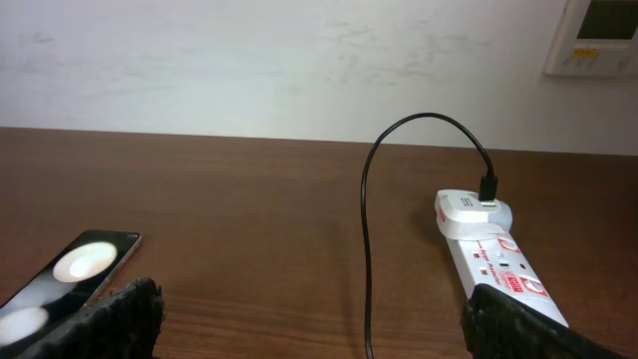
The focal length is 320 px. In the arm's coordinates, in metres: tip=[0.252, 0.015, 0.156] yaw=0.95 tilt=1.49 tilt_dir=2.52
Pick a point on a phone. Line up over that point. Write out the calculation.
Phone: pixel (72, 279)
Going straight down, the gripper lands: below the image
Offset right in the image ≈ -0.235 m
Offset up in the image ≈ 0.155 m
Image right, in the arm's axes = (cos(yaw), sin(yaw)) = (cos(0.95), sin(0.95)) = (0.582, 0.813)
Image up, in the arm's axes = (-sin(yaw), cos(yaw)) = (-0.813, 0.582)
Move = offset right × image right + offset up × image up = -0.235 × (0.582, 0.813) + 0.155 × (-0.813, 0.582) = (-0.263, -0.101) m
Goal = tip + move = (0.252, 0.015) + (-0.263, -0.101) = (-0.011, -0.086) m
Distance to move = √((-0.263)² + (-0.101)²) = 0.282 m
Lined up already (within 0.02 m)? 0.282 ≥ 0.02, so no
